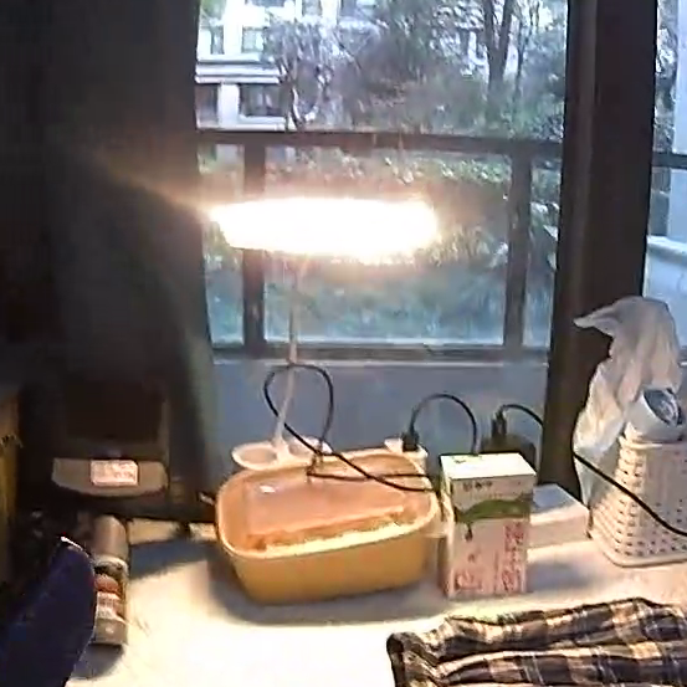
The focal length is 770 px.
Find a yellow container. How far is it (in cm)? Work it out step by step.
Location: (296, 537)
Opposite edges: (220, 546), (438, 509)
Apparent size = sqrt((438 - 220)**2 + (546 - 509)**2) = 221 px
True size ~ 16.5 cm
Depth = focal length * true size / apparent size = 770 * 16.5 / 221 = 57.5 cm
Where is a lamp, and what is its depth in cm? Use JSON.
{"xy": [296, 229], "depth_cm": 51.2}
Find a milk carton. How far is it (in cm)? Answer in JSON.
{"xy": [488, 492], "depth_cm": 56.3}
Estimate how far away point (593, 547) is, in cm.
65.9
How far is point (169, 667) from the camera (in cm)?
45.4
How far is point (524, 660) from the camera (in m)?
0.426
